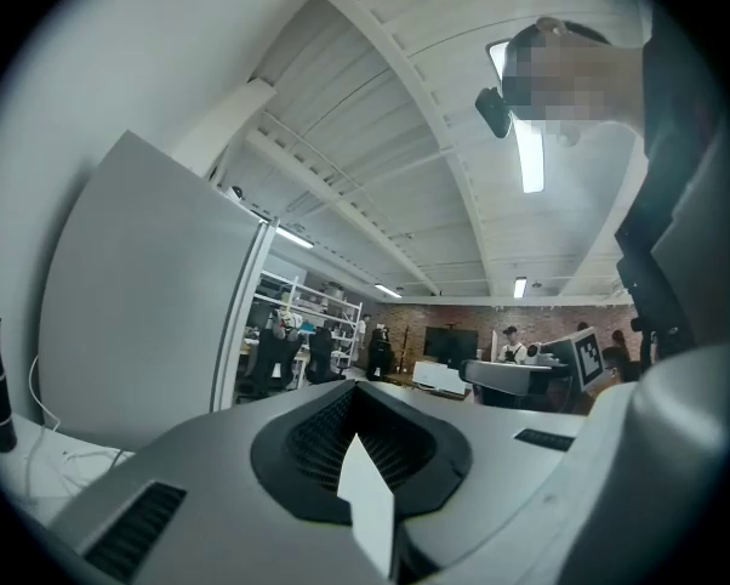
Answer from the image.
range to the spot at (422,203) (metres):
2.18
the spot at (422,203) distance from the spot at (273,171) (metres):
1.99
the spot at (415,297) z distance from camera (metres):
5.32
the spot at (344,279) or the spot at (273,171) farther away:
spot at (344,279)
